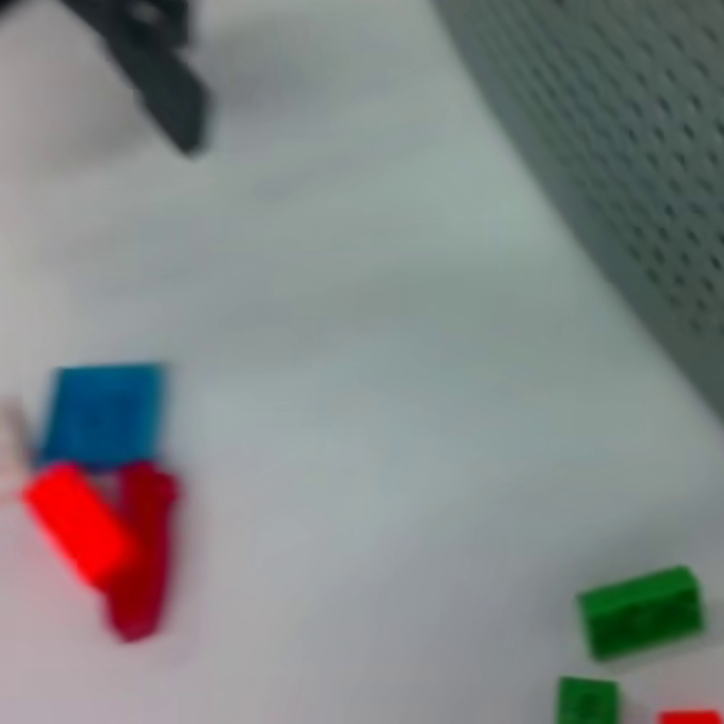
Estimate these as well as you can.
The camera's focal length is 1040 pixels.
Query: Does the blue block seen at (106, 412) appear somewhere other than left of the photo's centre? Answer in JSON.
Result: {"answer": "no"}
Query: The blue block seen at (106, 412) would fall on which page of a book spread, left or right, if the image is printed as-is? Answer in JSON.
Result: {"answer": "left"}
